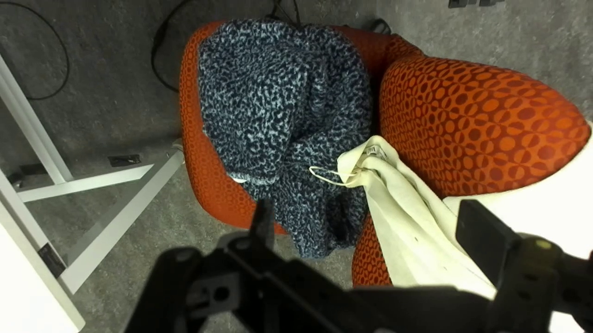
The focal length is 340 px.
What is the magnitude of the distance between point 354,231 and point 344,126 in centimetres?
29.9

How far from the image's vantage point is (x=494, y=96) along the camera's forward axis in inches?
12.47

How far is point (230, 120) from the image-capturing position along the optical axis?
60.4 centimetres

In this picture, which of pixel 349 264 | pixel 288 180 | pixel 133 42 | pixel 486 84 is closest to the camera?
pixel 486 84

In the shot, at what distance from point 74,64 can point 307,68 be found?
1.141 m

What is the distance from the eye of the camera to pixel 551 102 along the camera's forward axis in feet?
0.972

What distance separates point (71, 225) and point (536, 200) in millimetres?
1836

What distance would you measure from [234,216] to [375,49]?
1.715ft

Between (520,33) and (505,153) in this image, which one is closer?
(505,153)

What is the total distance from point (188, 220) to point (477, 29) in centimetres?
135.4

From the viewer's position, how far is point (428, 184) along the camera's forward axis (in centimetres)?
44.8

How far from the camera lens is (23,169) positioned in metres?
1.386

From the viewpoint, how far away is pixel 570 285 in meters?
0.112

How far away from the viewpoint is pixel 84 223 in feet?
5.207

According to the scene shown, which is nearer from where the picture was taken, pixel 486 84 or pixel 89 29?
pixel 486 84

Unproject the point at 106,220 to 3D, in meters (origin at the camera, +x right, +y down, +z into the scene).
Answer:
(-0.486, 0.138, 0.866)

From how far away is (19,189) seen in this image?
1334 mm

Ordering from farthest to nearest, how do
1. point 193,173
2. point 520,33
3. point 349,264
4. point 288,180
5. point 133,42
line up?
point 349,264 → point 133,42 → point 520,33 → point 193,173 → point 288,180

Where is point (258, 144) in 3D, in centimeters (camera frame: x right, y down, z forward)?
(-6.6, -3.7, 57.6)

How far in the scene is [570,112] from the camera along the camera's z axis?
29.4cm

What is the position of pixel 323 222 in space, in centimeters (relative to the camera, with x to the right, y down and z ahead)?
(5.1, 11.1, 67.3)

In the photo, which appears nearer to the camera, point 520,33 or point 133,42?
point 520,33

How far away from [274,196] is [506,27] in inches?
37.52
